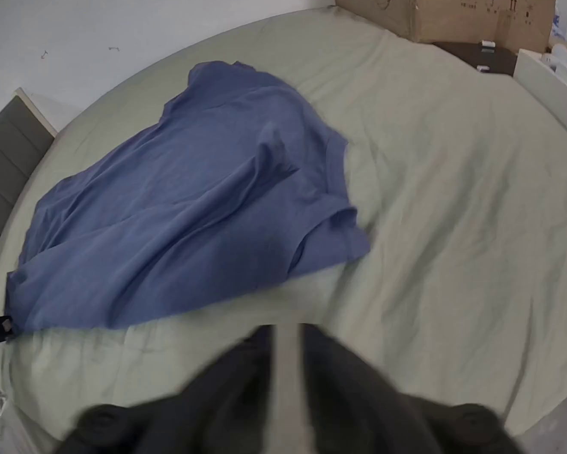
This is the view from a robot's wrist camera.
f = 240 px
- Is point <195, 284> less than 300 mm out from the lens?
- Yep.
- Need the closer of point <460, 53> and point <178, 200> to the camera.
- Point <178, 200>.
- how far away is point <453, 370> from the camera in this shot
- 119 mm.
